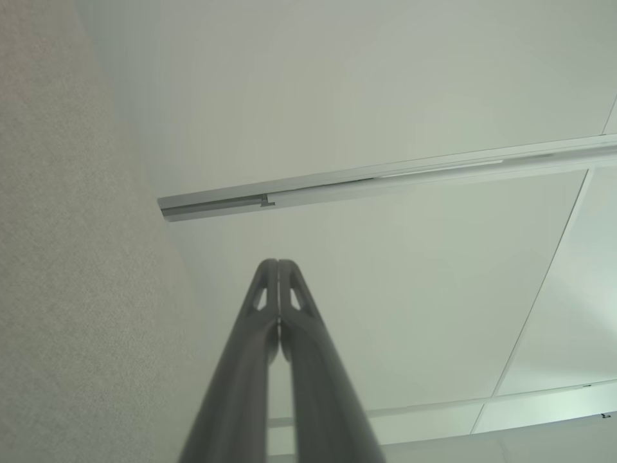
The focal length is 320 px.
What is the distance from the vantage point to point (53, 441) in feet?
0.52

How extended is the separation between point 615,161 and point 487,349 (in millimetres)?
701

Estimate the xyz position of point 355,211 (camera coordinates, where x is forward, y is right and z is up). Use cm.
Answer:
(80.1, 11.6, 4.8)

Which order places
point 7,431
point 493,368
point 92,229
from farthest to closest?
point 493,368 > point 92,229 > point 7,431

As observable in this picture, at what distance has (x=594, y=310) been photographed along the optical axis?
1.11 meters

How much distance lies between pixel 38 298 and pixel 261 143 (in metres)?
0.55

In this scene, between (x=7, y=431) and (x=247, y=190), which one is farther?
(x=247, y=190)

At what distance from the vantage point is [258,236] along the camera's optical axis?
782mm

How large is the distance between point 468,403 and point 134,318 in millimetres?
1482

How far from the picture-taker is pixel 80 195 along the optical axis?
0.22 m

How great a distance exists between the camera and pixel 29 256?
0.543 feet

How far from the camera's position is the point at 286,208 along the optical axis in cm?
76.2

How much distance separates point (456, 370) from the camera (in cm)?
118.4

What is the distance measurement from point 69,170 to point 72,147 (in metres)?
0.02

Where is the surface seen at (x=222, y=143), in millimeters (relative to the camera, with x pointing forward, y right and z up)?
(645, -177, 183)

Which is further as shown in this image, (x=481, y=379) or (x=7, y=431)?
(x=481, y=379)

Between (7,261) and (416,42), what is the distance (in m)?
0.71

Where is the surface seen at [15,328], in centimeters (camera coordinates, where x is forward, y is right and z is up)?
(14.9, -15.6, -5.2)

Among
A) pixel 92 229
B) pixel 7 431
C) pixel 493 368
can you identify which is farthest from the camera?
pixel 493 368

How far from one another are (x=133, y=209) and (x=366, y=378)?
1071 millimetres

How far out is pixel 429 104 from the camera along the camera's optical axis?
2.274ft

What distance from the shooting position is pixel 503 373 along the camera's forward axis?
123.4 centimetres

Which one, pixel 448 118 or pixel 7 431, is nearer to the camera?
pixel 7 431
